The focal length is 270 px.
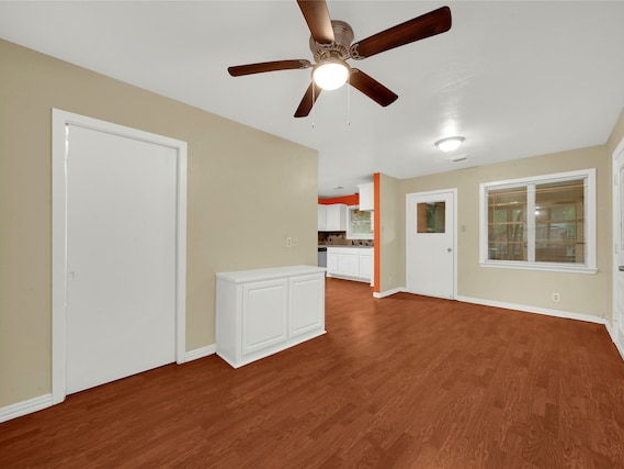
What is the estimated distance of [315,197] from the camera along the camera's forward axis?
3.72m

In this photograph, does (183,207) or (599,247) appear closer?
(183,207)

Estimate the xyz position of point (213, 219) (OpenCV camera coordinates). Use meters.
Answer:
(-0.99, -0.15, 2.62)

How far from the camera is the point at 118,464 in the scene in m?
1.33

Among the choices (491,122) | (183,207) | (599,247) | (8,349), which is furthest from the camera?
(599,247)

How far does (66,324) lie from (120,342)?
1.31ft

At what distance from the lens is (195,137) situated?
8.19ft

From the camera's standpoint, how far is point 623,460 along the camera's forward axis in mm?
1495

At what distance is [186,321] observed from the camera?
2.44 metres

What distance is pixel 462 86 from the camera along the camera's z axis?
2.23m

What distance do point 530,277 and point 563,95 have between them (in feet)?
9.45

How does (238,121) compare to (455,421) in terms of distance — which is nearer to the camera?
(455,421)

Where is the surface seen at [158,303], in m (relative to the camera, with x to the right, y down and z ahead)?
(-1.37, 0.61, 2.29)

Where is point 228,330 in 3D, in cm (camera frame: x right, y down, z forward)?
(-79, 89, 245)

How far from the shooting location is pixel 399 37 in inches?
50.8

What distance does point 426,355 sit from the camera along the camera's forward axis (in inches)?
107

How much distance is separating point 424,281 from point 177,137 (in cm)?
488

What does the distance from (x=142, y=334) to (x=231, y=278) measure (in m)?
0.87

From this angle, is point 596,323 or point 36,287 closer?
point 36,287

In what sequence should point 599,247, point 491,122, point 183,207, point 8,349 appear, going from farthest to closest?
point 599,247 > point 491,122 > point 183,207 > point 8,349

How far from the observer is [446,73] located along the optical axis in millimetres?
2053

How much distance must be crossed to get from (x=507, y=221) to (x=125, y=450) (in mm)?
5460

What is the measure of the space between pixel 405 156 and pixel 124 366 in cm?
422
